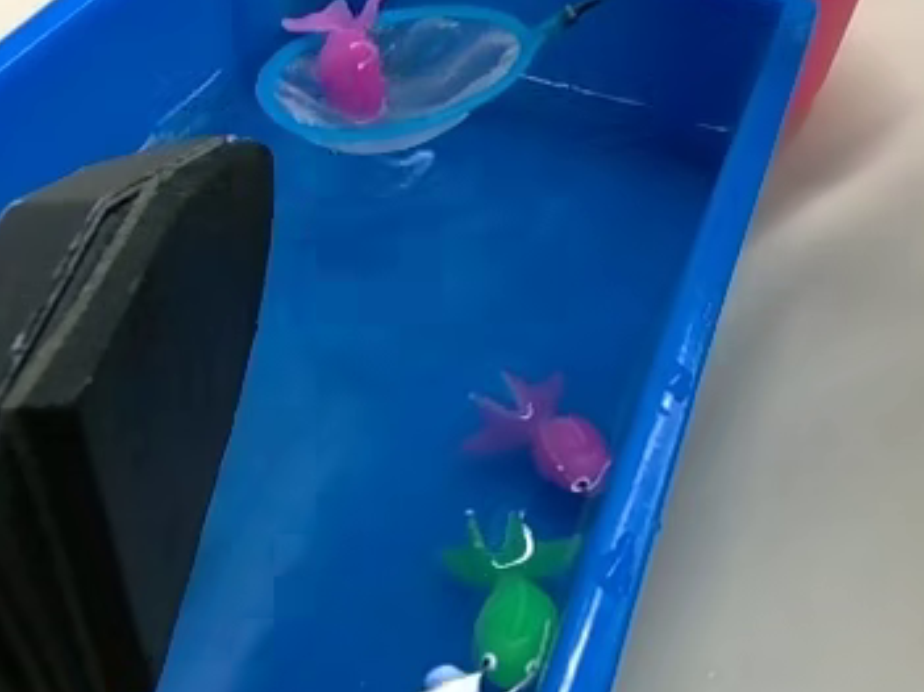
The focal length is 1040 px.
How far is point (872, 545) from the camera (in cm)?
27.7
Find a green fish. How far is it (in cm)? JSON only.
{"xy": [519, 617], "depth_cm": 23.6}
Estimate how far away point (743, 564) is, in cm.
26.4
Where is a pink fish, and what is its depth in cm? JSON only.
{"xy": [572, 459], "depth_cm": 26.8}
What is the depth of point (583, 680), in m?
0.172
